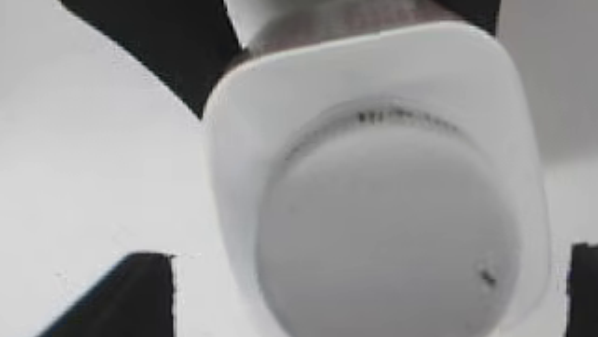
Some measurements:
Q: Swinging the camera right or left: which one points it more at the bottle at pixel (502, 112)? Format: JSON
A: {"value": "right"}
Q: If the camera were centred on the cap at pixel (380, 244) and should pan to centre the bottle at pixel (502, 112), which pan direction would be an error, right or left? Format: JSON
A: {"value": "left"}
